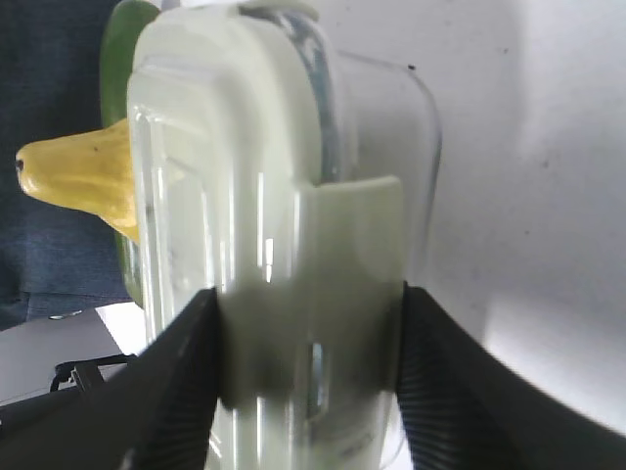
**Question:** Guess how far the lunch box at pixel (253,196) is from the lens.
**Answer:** 9.0 centimetres

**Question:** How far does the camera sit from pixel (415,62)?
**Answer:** 13.3 centimetres

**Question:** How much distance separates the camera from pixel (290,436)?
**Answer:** 9.7 centimetres

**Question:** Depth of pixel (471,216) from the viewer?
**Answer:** 12.6 centimetres

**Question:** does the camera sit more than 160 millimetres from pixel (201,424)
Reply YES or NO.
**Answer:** NO

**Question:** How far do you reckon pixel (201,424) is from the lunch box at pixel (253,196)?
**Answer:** 4.4 centimetres

